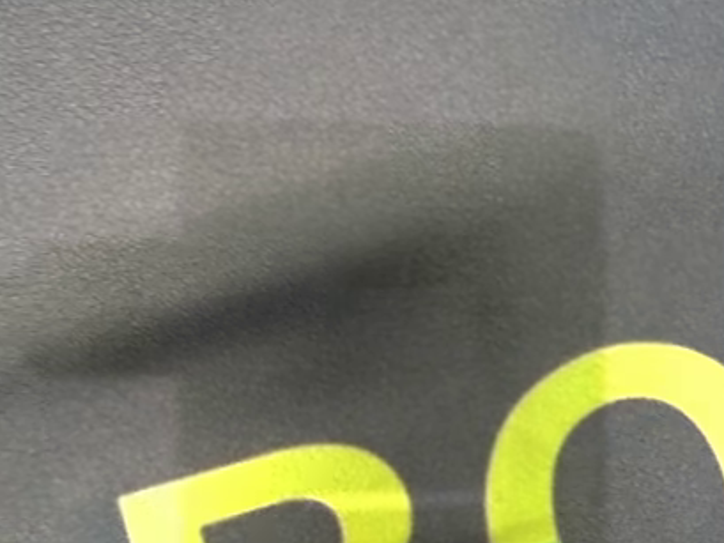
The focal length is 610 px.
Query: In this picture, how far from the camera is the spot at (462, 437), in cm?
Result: 7.2 centimeters
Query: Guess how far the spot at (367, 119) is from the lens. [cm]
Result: 7.7 centimeters
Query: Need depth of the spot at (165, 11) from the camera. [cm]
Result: 7.7 centimeters
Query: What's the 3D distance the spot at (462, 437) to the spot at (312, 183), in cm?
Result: 3.6 centimeters
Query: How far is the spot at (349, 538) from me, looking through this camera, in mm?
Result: 70 millimeters
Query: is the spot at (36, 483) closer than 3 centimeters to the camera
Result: no
